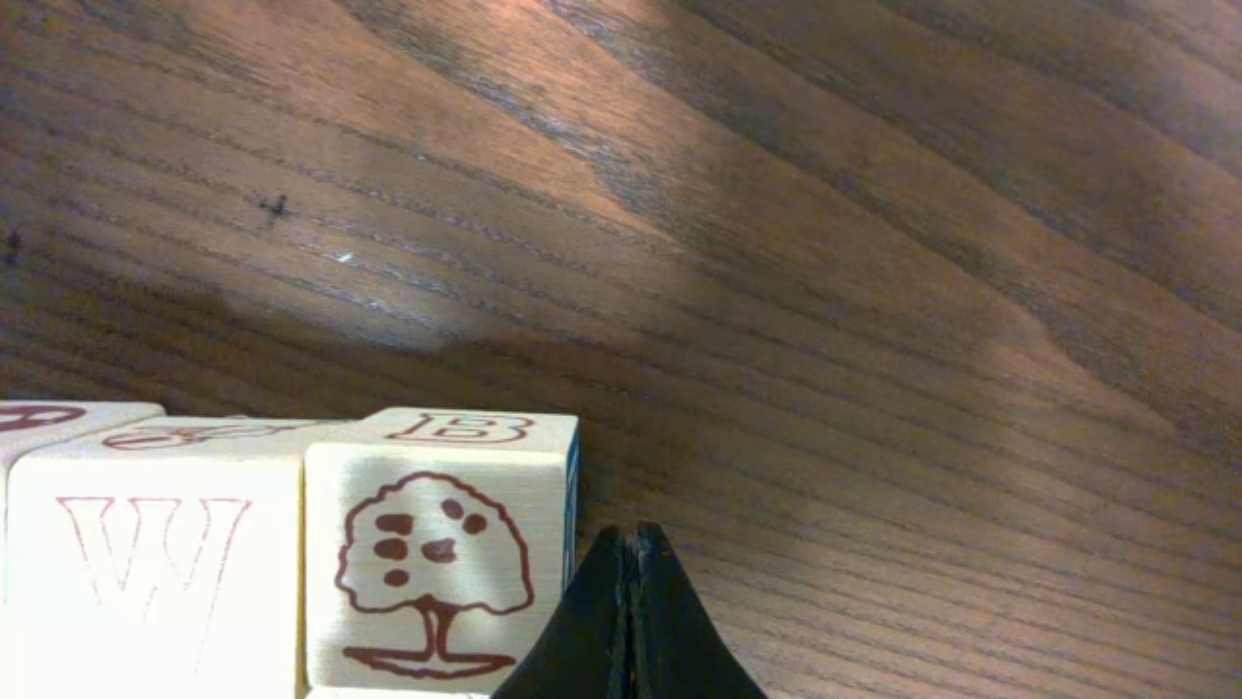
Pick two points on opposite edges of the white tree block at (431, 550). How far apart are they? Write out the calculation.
Actual span ≈ 3.2 cm
Endpoints: (307, 545), (571, 556)
Span in pixels = √((571 − 307)² + (556 − 545)²) = 264 px
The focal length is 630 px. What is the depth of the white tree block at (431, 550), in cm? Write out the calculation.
Distance = focal length × actual span ÷ span in pixels = 630 × 3.2 ÷ 264 = 7.6 cm
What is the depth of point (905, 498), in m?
0.112
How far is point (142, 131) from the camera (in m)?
0.095
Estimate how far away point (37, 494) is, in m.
0.071
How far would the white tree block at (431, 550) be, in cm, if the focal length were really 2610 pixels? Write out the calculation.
Distance = focal length × actual span ÷ span in pixels = 2610 × 3.2 ÷ 264 = 31.6 cm
